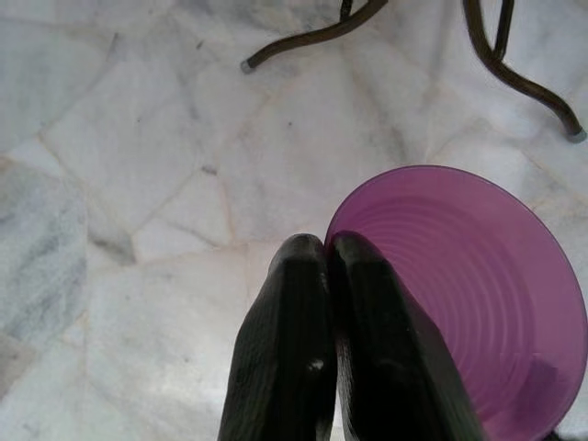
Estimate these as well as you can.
From the camera, how far is the purple plastic cup @ [478, 294] (centimetres)?
Answer: 13 cm
Depth estimate for the point at [357, 239], please. Report lengths in centimetres.
Answer: 8 cm
The point at [275, 163] is less than 43 cm from camera, true?
Answer: no
how far the purple plastic cup @ [478, 294] from the point at [433, 261]
Report lengths in centimetres.
Answer: 2 cm
What's farther from the viewpoint: the point at [197, 251] or the point at [433, 261]?
Answer: the point at [197, 251]
